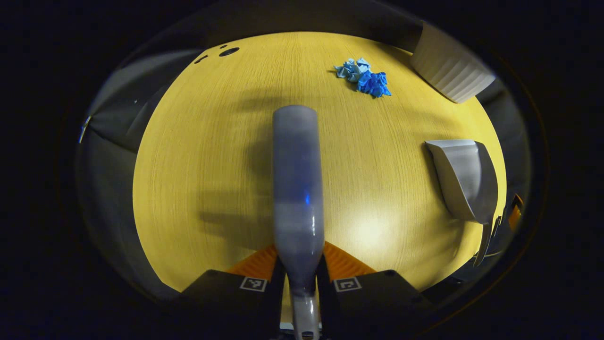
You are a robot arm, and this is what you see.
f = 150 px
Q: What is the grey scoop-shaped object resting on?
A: The grey scoop-shaped object is on the wooden table.
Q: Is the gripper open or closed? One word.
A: Closed
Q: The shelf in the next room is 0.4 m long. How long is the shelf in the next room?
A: 0.4 m
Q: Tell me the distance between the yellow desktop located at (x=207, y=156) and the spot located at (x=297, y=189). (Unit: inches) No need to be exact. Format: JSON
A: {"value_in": 5}
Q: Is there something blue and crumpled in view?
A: Yes, there is.
